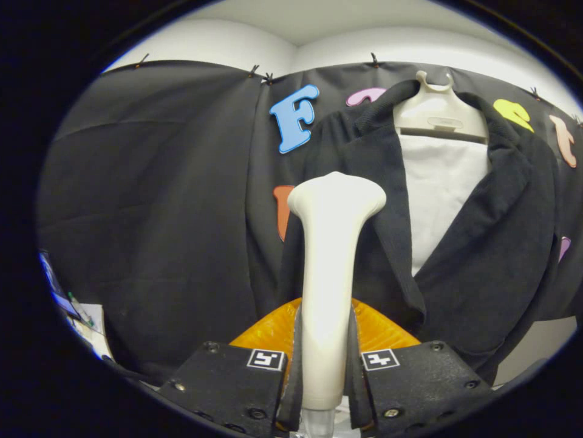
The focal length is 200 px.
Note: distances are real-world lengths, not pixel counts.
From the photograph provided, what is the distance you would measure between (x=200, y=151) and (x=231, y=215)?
33.3cm

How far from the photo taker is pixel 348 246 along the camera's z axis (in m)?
0.127

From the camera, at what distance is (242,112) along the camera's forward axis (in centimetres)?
78.7

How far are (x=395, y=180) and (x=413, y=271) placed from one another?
125 mm

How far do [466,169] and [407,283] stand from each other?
0.545 ft

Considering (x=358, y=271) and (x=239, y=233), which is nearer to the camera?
(x=358, y=271)

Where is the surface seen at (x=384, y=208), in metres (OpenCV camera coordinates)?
(0.098, -0.013, 0.190)

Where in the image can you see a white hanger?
[439, 112]

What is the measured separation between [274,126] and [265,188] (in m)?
0.363

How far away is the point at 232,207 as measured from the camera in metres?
0.820

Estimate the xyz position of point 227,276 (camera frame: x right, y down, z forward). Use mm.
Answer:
(-292, 283, 798)

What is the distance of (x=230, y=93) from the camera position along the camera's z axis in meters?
0.715

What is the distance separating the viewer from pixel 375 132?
0.648ft

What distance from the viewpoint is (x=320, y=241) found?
13.0 cm

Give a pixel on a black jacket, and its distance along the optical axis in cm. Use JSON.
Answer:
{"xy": [480, 244], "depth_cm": 13.2}

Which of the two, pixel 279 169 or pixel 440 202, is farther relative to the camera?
pixel 279 169

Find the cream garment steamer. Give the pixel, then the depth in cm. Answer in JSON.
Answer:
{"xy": [330, 267], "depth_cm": 11.9}

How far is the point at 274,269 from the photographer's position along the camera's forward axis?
31.70 inches

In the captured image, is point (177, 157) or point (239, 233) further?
point (239, 233)

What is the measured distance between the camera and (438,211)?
0.571 feet

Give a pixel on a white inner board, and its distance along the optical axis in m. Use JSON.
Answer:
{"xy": [439, 194], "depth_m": 0.172}
